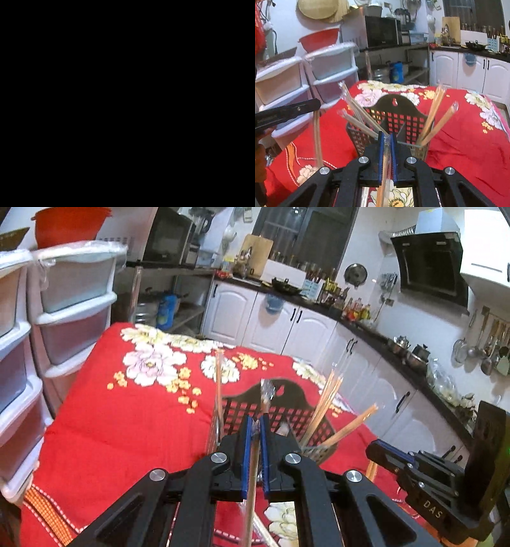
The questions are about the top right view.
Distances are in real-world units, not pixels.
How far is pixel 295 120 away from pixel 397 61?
147.1 centimetres

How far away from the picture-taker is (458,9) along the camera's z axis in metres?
1.462

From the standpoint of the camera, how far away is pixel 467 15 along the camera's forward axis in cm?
139.6

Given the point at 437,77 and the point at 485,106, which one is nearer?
the point at 485,106

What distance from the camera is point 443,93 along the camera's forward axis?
208 millimetres

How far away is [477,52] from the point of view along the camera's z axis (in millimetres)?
1146

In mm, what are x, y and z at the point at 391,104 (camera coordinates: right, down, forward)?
(20, 3, 271)

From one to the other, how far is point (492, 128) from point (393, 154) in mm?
418

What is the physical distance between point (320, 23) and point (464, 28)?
2115 millimetres

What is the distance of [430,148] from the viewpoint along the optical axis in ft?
0.966

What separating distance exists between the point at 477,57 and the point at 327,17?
1.718 metres

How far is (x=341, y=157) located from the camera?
0.314 metres

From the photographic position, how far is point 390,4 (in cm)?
130.8

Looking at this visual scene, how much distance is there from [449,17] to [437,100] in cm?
222.3

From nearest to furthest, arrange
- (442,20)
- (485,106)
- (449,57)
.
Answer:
(485,106), (449,57), (442,20)

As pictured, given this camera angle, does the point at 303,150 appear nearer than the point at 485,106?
Yes

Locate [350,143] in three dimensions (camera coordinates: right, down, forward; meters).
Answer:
(-0.096, 0.123, 0.358)

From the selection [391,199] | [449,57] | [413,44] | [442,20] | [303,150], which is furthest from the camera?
[442,20]

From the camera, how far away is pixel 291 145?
0.361 meters

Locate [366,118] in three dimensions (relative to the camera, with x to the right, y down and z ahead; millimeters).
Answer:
(-29, 28, 232)

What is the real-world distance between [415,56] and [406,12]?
0.796 meters

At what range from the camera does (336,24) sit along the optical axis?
90.2cm

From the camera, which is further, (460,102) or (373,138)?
(460,102)
